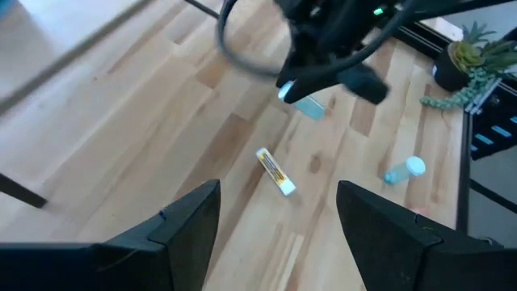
Q: am i left of the white cap at [415, 164]
True or false?
A: True.
Q: Determine if the end effector, advanced 20 cm along its pointing direction, would still be short of the white cap at [415, 164]. True or false?
A: True.
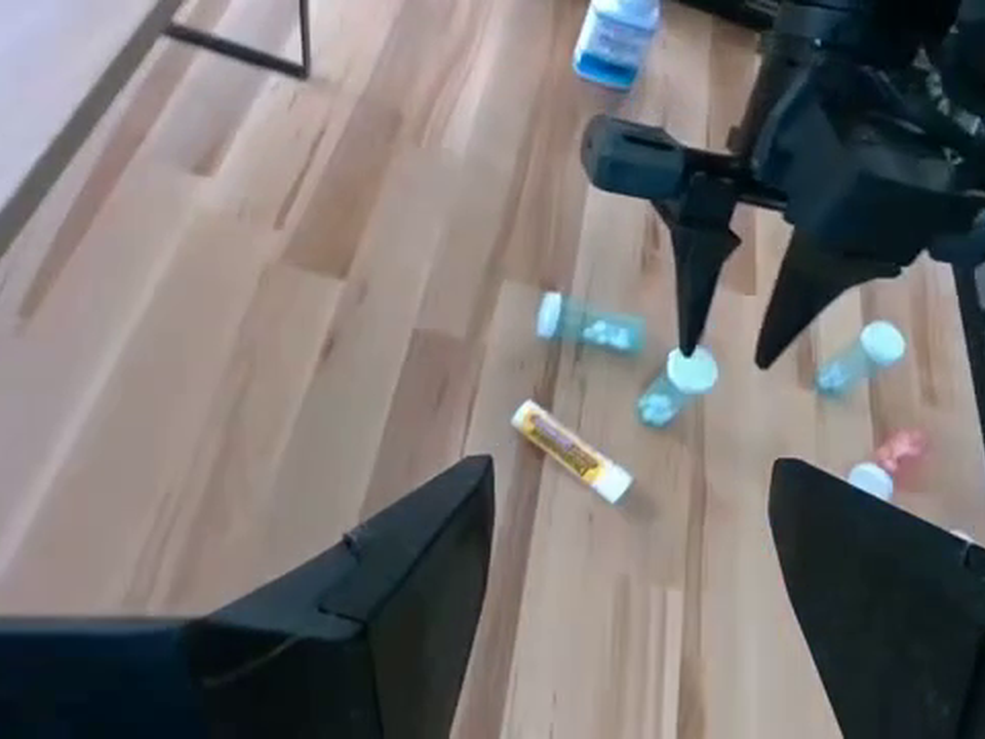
Q: am i left of the cap at [879, 337]
True or false?
A: True.
Q: Determine if the end effector, advanced 20 cm along its pointing direction, would still be short of the cap at [879, 337]. True or false?
A: True.
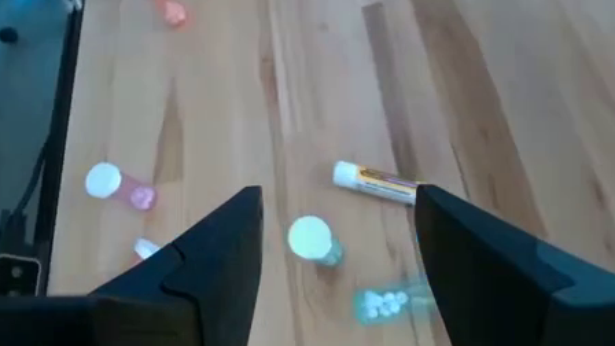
Q: am i left of the white cap at [105, 175]
True or false?
A: False.
Q: Determine if the end effector, advanced 9 cm along its pointing direction, would still be short of the white cap at [105, 175]. True or false?
A: True.
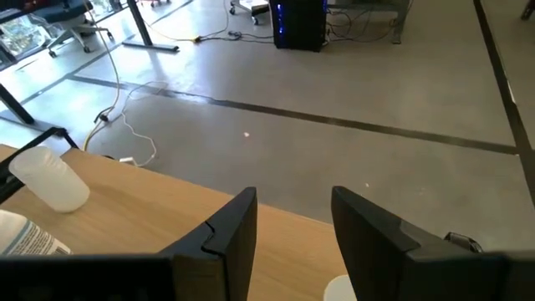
Q: am i left of the white bottle at [39, 168]
True or false?
A: False.
Q: Determine if the end effector, advanced 20 cm along its pointing direction, would still be short of the white bottle at [39, 168]. True or false?
A: False.
